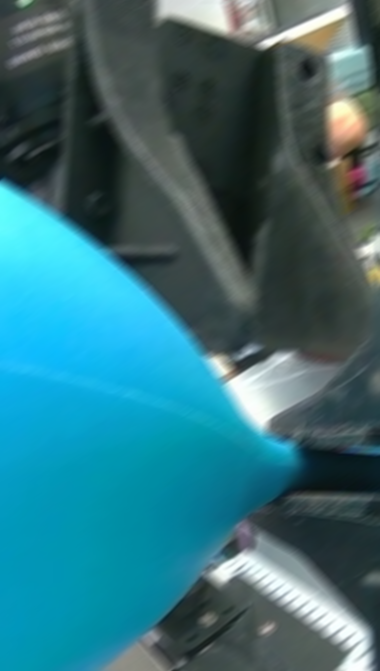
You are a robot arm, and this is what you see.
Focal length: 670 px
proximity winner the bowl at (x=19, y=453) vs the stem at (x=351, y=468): bowl
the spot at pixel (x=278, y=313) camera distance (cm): 21
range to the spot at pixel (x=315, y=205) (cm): 21
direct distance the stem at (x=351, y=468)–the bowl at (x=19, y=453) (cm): 6
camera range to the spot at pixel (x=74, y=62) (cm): 21
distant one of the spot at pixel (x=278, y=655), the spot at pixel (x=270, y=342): spot at pixel (x=278, y=655)
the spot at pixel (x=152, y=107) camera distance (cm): 20
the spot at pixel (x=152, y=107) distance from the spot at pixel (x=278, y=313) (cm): 7
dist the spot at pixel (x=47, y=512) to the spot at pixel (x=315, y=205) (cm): 16
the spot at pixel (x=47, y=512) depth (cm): 7
